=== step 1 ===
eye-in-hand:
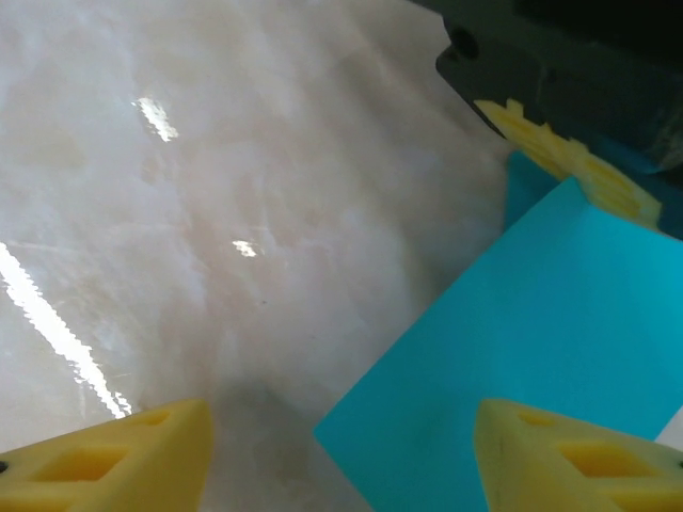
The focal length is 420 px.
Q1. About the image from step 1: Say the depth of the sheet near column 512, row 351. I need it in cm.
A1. 11.8cm

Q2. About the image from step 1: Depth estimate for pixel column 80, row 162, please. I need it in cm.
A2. 10.5cm

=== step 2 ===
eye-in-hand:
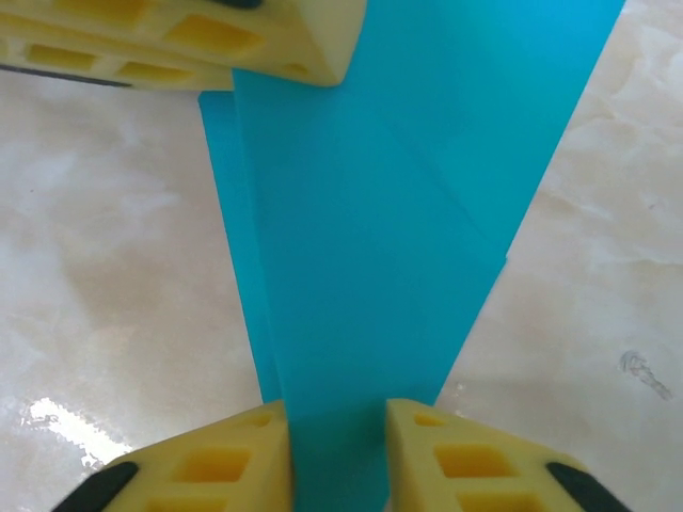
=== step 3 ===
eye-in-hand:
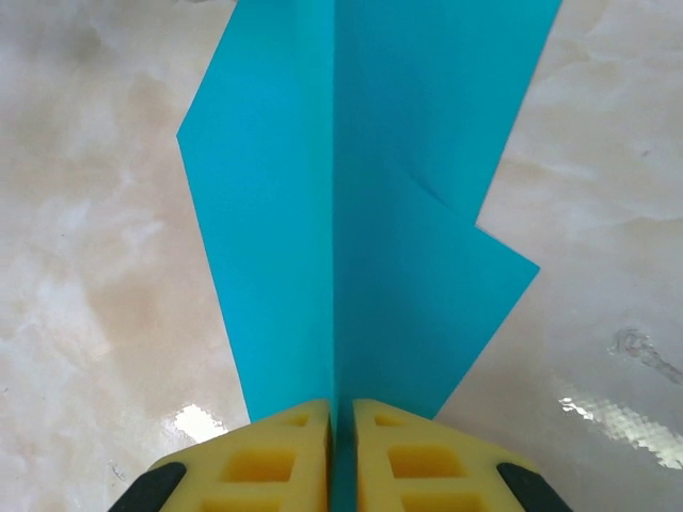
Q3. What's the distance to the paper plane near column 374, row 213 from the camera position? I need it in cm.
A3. 10.6cm

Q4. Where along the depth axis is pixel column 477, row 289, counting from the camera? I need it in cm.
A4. 9.7cm

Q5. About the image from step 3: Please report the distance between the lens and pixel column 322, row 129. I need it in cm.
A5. 11.4cm

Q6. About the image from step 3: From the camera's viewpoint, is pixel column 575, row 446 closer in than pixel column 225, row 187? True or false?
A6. true

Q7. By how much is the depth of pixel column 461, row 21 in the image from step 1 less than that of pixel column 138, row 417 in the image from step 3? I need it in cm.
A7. 5.6cm

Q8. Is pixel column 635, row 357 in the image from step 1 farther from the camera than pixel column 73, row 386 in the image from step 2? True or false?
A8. true

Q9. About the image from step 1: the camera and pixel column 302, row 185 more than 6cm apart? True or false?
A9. true

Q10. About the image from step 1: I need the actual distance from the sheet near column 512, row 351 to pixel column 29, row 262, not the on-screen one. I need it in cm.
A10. 12.8cm

